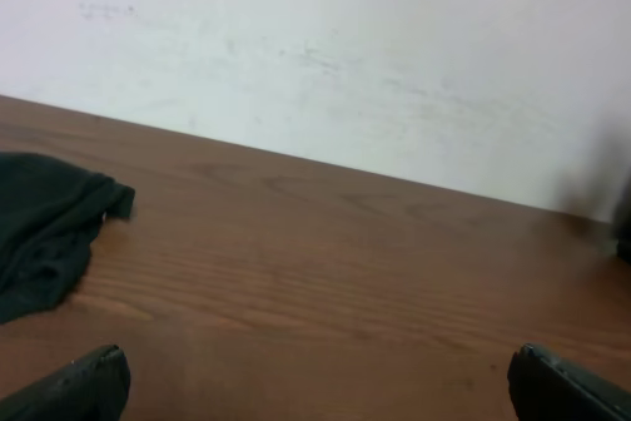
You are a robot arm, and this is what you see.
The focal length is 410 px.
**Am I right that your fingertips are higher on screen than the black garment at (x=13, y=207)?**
no

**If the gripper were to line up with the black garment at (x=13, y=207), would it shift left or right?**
left

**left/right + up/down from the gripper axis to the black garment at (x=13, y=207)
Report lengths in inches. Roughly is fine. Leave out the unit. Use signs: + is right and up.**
[-9, -2]

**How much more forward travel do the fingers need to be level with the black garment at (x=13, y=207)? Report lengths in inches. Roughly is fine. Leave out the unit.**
8

